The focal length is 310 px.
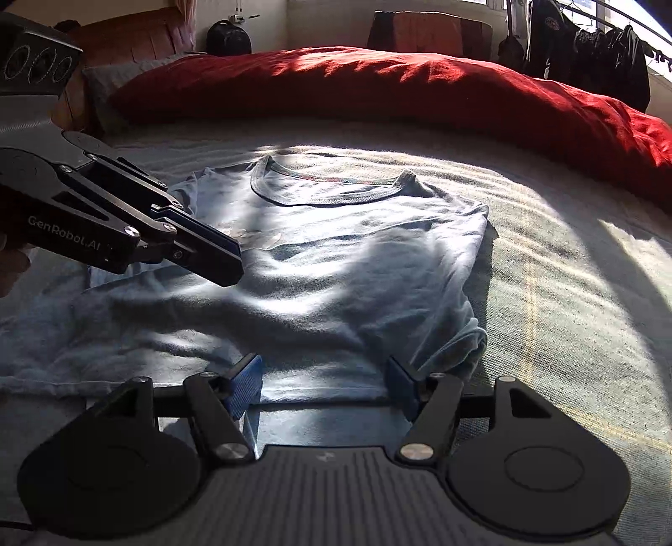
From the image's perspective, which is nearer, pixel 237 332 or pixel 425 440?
pixel 425 440

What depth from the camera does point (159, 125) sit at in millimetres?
751

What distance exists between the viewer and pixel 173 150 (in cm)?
52.1

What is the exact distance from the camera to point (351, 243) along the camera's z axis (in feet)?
0.770

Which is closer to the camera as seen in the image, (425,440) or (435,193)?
(425,440)

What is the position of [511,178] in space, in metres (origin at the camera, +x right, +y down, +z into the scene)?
(0.246, -0.146, 0.343)

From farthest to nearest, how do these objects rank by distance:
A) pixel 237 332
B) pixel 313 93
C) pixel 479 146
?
pixel 313 93 > pixel 479 146 > pixel 237 332

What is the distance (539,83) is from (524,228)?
0.519 meters

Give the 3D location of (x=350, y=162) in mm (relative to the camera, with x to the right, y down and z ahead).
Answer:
(32, -162, 378)

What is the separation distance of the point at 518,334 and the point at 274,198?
0.253 m

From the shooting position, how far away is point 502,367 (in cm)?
15.3

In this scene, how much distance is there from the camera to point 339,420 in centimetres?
13.7

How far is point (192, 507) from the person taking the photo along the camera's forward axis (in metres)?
0.038

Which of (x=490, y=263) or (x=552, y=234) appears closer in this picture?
(x=490, y=263)

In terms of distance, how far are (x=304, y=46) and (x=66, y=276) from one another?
8.532 ft

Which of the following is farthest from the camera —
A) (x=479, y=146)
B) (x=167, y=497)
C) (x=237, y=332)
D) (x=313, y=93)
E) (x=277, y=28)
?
(x=277, y=28)

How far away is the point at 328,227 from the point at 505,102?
1.456 feet

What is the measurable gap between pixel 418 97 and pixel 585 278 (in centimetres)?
43.7

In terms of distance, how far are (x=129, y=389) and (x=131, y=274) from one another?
0.184m

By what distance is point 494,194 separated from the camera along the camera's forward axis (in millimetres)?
302

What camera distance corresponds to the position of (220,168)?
15.64 inches

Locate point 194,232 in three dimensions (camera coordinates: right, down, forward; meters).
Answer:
(-0.070, -0.030, 0.156)

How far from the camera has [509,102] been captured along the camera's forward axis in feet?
1.335
